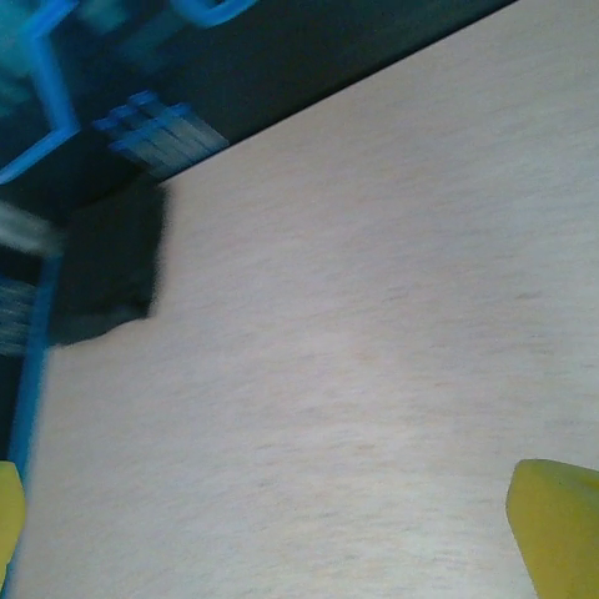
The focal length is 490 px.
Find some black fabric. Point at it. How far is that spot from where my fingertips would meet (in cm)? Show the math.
Where the fingertips would meet: at (263, 485), depth ~ 9.3 cm
Black fabric: at (109, 271), depth ~ 67.2 cm
Forward = object depth - fingertip depth = 67.2 - 9.3 = 57.9 cm
Right of the fingertips ~ -20.4 cm
Down from the fingertips ~ -8.0 cm
Total distance = sqrt(forward**2 + right**2 + down**2) = sqrt(57.9**2 + (-20.4)**2 + (-8.0)**2) = 61.9 cm
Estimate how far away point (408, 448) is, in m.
0.392
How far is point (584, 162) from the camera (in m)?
0.370
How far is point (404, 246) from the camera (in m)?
0.446
